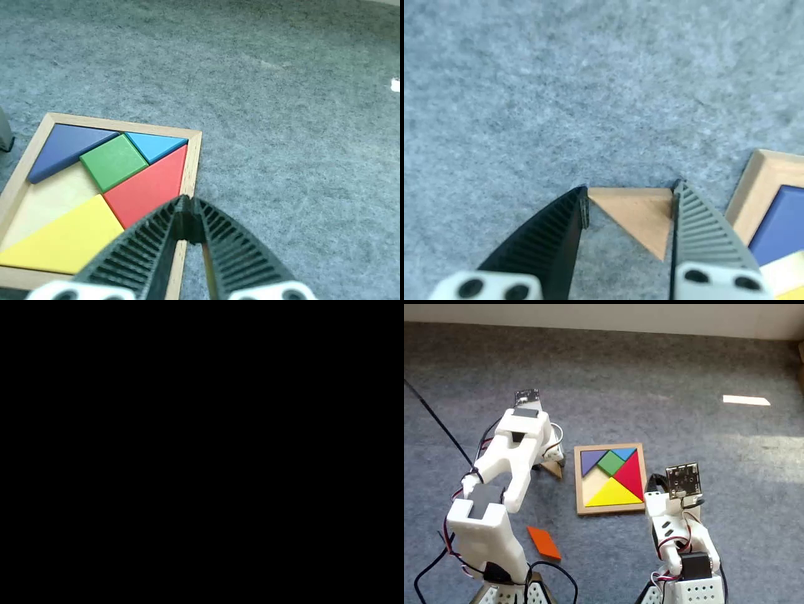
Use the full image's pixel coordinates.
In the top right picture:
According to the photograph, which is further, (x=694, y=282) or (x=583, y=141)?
(x=583, y=141)

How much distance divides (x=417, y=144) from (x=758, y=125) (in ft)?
0.447

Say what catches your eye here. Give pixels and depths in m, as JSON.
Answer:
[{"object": "tan wooden triangle", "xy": [638, 213], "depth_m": 0.121}]

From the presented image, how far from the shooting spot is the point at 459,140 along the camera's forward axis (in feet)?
0.381

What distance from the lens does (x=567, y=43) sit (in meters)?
0.098

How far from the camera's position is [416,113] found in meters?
0.111

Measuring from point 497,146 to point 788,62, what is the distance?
4.45 inches

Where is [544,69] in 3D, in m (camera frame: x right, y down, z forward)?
(-0.021, -0.029, 0.102)

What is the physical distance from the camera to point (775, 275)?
0.453ft

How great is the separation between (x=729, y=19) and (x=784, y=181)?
65mm

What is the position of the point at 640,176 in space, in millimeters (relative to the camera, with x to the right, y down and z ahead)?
(16, 12, 121)

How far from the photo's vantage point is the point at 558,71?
0.102 metres

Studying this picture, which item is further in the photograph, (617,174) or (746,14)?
(617,174)

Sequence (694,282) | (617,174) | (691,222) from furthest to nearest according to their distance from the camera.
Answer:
(617,174) → (691,222) → (694,282)

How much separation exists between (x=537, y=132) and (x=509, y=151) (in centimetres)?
1.5

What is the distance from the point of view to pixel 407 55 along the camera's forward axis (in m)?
0.101

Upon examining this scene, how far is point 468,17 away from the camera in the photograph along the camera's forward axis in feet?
0.312

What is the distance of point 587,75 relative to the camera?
10.2 centimetres
